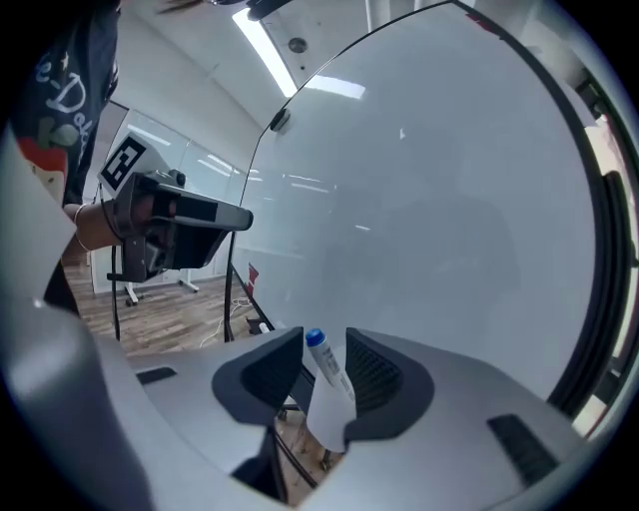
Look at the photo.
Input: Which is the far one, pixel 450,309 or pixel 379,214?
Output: Pixel 379,214
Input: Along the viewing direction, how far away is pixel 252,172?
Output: 0.770 m
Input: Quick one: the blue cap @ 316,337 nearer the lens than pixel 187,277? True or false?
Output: True
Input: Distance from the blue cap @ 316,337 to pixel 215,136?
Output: 3.421 m
